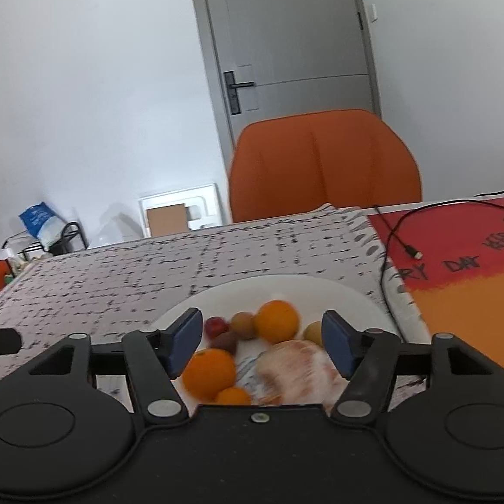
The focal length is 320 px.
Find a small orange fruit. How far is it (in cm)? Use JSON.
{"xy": [276, 320], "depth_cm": 25.7}
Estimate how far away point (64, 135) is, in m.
1.638
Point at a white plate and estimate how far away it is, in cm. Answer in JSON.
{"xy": [312, 295], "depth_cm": 28.3}
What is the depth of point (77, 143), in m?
1.664
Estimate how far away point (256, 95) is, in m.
1.565
